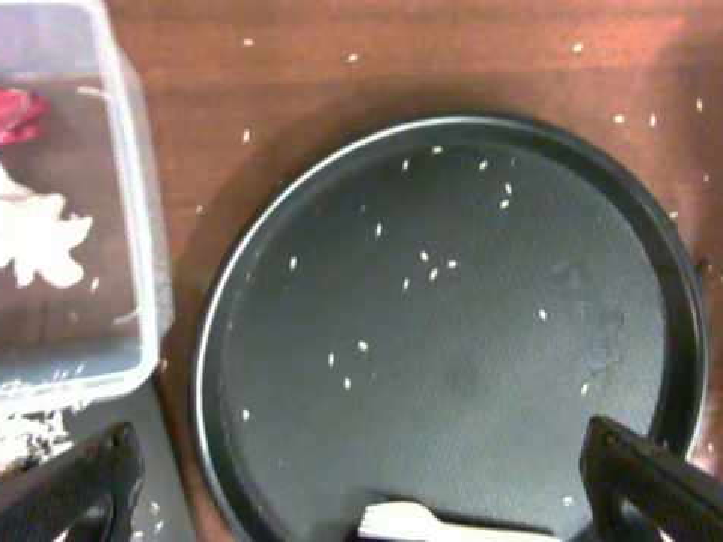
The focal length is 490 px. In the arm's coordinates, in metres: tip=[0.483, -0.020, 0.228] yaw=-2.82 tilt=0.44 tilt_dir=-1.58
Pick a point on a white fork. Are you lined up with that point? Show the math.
White fork: pixel (392, 517)
Where the gripper would land: (312, 307)
Error right in the picture ≈ 0.055 m
Error up in the picture ≈ -0.147 m
Picture right, in the arm's axes = (cos(yaw), sin(yaw)) = (cos(-2.82), sin(-2.82)) = (-0.949, -0.316)
Picture up, in the arm's axes = (-sin(yaw), cos(yaw)) = (0.316, -0.949)
Move = error right × picture right + error up × picture up = 0.055 × (-0.949, -0.316) + (-0.147) × (0.316, -0.949) = (-0.099, 0.122) m
Goal = tip + move = (0.483, -0.020) + (-0.099, 0.122) = (0.384, 0.102) m
Distance to move = √((-0.099)² + 0.122²) = 0.157 m
Lined up (within 0.02 m)? 0.157 ≥ 0.02, so no
